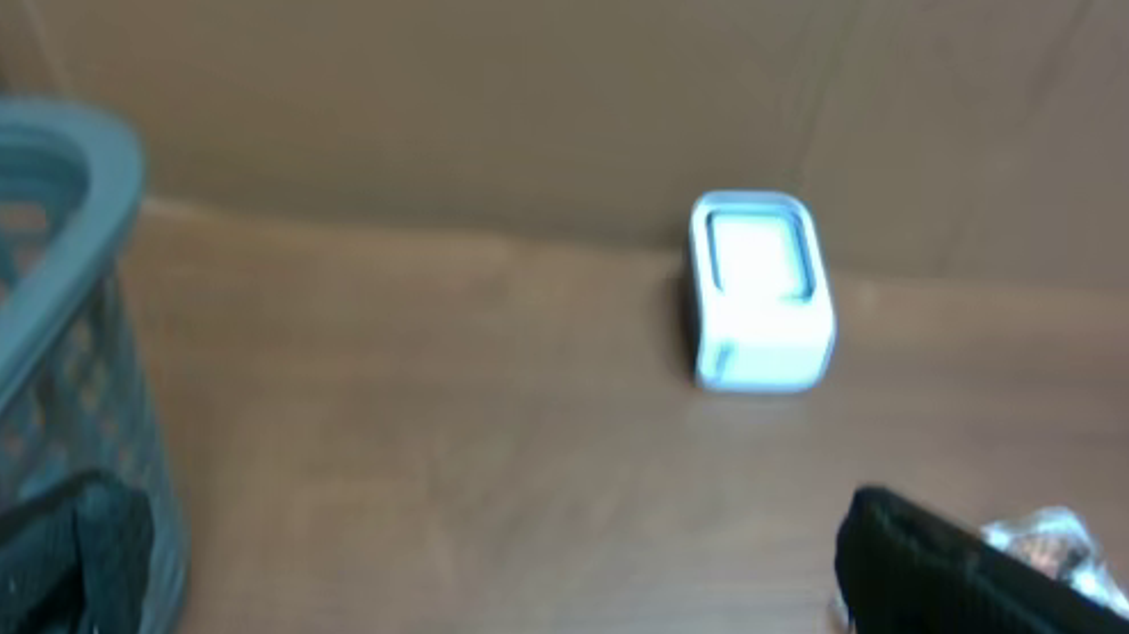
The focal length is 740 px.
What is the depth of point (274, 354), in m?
0.57
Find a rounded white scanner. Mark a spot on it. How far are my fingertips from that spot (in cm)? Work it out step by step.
Where the fingertips would meet: pixel (479, 515), depth ≈ 9.5 cm
Rounded white scanner: pixel (753, 261), depth ≈ 54.0 cm
Ahead = object depth − fingertip depth = 54.0 − 9.5 = 44.5 cm
Right of the fingertips ≈ 19.6 cm
Down from the fingertips ≈ -2.8 cm
Distance = √(ahead² + right² + down²) = √(44.5² + 19.6² + (-2.8)²) = 48.7 cm
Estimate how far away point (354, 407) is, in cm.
53.6
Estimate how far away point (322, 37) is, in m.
0.59
